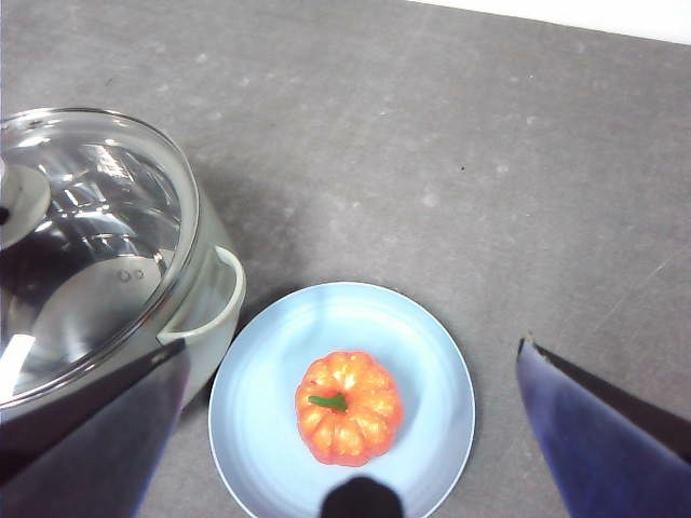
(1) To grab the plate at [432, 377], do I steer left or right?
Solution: Right.
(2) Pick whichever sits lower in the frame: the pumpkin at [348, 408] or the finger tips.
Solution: The pumpkin at [348, 408].
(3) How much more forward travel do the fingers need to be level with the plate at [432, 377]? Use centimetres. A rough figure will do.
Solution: 22 cm.
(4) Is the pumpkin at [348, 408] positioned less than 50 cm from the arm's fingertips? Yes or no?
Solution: Yes.
